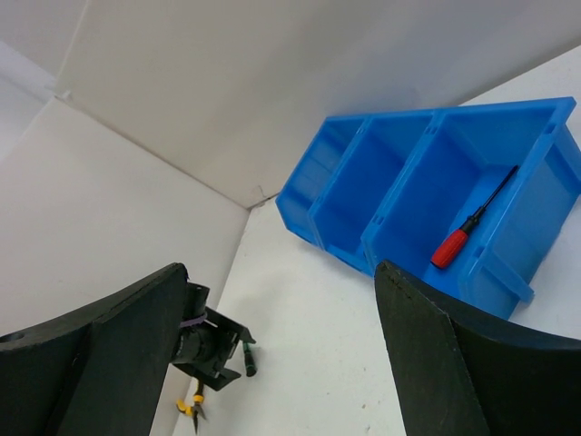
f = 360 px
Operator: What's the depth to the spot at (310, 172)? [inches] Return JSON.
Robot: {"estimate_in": 28}
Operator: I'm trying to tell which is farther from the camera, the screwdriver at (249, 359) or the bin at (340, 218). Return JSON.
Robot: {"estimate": "screwdriver"}
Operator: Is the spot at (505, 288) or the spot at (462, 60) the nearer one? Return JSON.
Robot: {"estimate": "spot at (505, 288)"}
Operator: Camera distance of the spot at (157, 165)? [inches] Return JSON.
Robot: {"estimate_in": 38}
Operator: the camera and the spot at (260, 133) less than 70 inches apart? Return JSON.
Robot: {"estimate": true}
